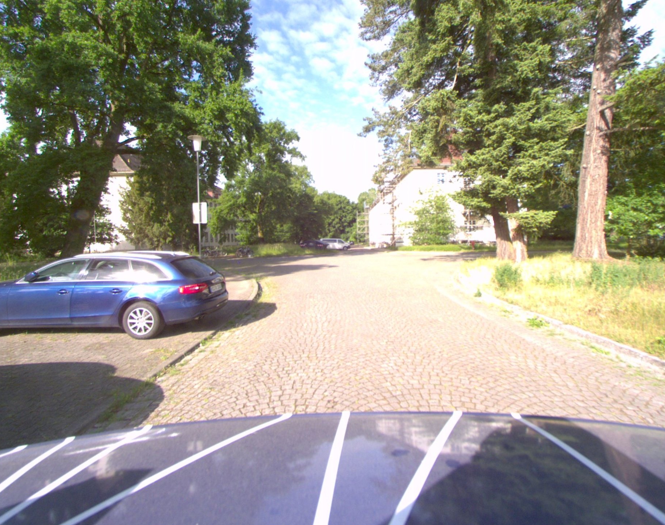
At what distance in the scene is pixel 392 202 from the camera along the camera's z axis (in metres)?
62.7

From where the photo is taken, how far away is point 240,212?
176ft

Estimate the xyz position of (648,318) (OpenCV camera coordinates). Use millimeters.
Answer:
(4960, 866, 5008)

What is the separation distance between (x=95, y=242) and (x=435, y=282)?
44.0 m

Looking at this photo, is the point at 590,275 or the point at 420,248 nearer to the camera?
the point at 590,275

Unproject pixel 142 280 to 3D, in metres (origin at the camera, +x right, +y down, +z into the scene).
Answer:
(-3.31, 0.31, 5.96)

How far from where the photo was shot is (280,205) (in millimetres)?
59347

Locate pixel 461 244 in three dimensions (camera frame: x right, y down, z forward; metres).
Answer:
(15.57, -2.22, 39.06)

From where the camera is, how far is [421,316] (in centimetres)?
723

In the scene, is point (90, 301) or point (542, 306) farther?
point (542, 306)

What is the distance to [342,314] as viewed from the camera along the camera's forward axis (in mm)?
7697

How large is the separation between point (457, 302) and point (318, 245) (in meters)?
32.2

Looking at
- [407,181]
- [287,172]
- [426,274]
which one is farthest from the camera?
[287,172]

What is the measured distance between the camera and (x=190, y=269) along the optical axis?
6.33 m

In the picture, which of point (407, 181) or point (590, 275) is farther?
point (407, 181)

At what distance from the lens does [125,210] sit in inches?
1559

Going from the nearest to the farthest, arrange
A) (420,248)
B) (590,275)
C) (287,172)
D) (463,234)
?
(590,275) → (420,248) → (463,234) → (287,172)

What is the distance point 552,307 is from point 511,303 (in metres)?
1.14

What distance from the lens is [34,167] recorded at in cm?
2001

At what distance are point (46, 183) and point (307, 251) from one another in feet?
81.2

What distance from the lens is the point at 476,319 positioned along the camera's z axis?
23.0 feet

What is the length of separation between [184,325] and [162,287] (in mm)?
759

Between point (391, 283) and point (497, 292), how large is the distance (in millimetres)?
4186
